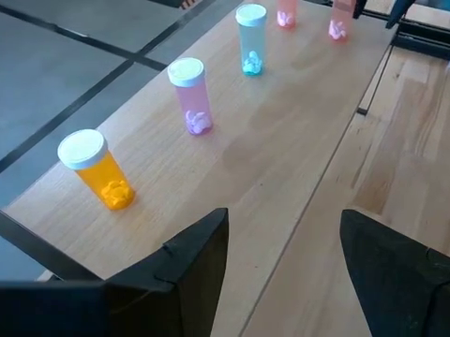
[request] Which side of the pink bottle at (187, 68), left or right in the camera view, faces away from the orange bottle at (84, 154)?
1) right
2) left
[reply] 1)
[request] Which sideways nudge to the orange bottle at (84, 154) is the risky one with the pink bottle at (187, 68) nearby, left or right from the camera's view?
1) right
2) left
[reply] 1)
